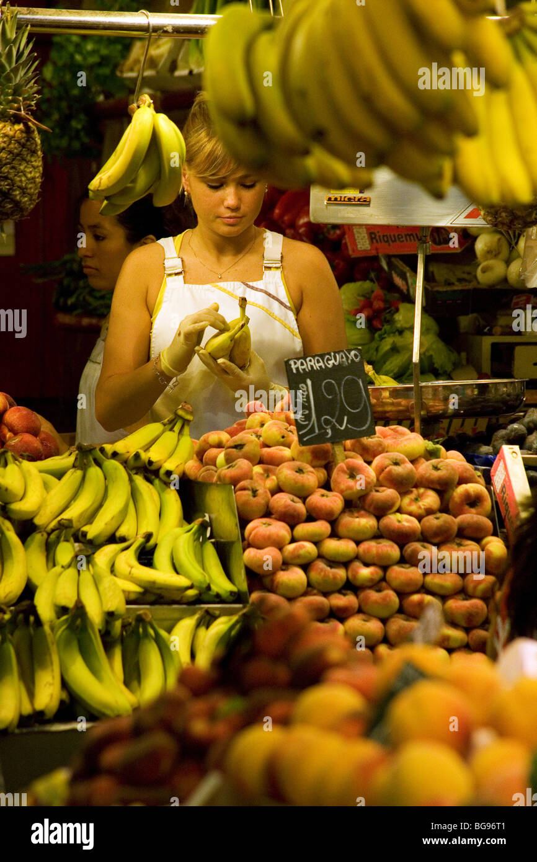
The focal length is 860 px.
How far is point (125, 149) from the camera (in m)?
2.729
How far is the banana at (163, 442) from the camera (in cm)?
243.2
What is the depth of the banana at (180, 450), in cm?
240.2
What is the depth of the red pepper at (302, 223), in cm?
518.0
